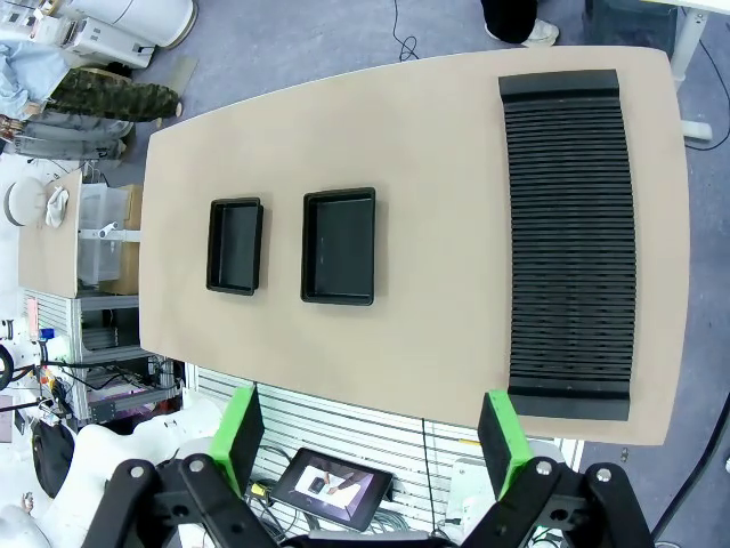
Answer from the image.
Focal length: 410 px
Pick the farther one: the long black ribbed rack seen at (x=568, y=240) or the spot at (x=356, y=206). Reply in plain English.
In this photo, of the long black ribbed rack seen at (x=568, y=240) and the spot at (x=356, y=206), the more distant one is the spot at (x=356, y=206).

quick check: the spot at (x=131, y=180) or the spot at (x=663, y=343) closer to cam? Reply in plain English.
Of the spot at (x=131, y=180) and the spot at (x=663, y=343), the camera is closer to the spot at (x=663, y=343).

The spot at (x=56, y=414) nearer to the lens than the spot at (x=284, y=312)? (Y/N)
N.

Find the depth of the spot at (x=575, y=453). [m] Roughly is fine. Reply in plain English.
From the lens, the spot at (x=575, y=453) is about 0.64m away.

Estimate how far from the lens the spot at (x=164, y=254) is. [m] Roughly is fine. Reply in plain English.
The depth of the spot at (x=164, y=254) is 0.94m.

Q: distance between the spot at (x=284, y=312) and the long black ribbed rack seen at (x=568, y=240)? [m] Roughly is fine. Reply in plain English.
The real-world distance between the spot at (x=284, y=312) and the long black ribbed rack seen at (x=568, y=240) is approximately 0.51m.

Next, the distance between the spot at (x=356, y=206) and the spot at (x=663, y=343). [m] Roughly is fine. Reply in plain English.
The distance from the spot at (x=356, y=206) to the spot at (x=663, y=343) is 0.53m.

